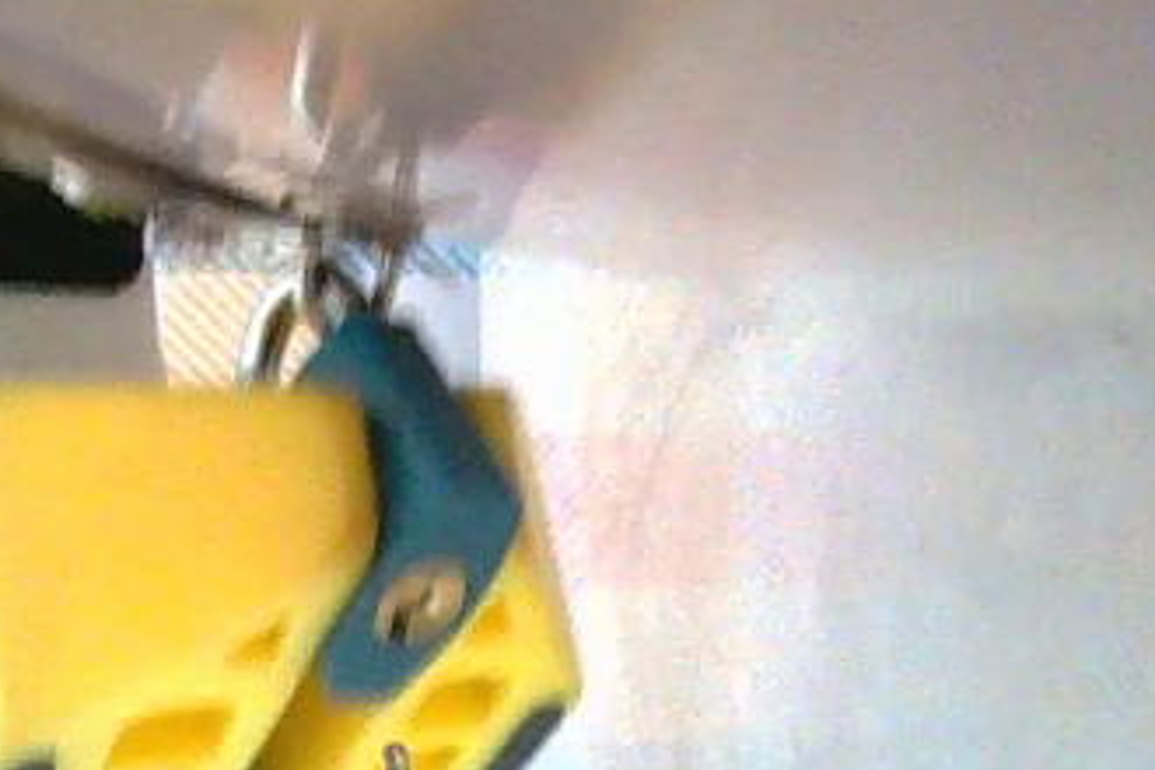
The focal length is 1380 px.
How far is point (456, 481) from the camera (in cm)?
10.5
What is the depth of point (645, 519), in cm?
41.1
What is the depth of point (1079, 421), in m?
0.198
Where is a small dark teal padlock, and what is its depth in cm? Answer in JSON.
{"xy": [453, 509], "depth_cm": 10.5}
